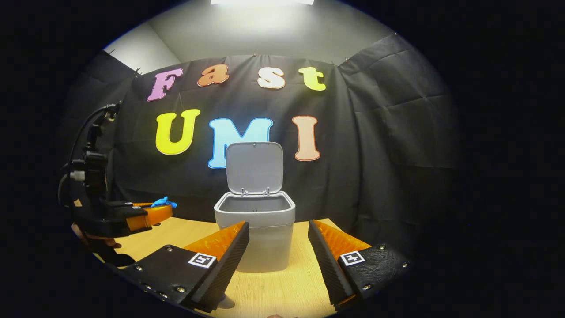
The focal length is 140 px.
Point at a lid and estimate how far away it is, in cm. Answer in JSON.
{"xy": [254, 158], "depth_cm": 46.2}
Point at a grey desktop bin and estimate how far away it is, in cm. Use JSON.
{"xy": [256, 203], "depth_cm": 47.3}
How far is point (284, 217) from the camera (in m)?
0.295
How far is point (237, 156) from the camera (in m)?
0.445
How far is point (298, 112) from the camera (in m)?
0.782
